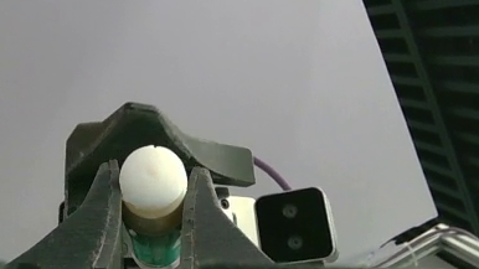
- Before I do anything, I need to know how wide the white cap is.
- about 0.017 m
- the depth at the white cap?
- about 0.123 m
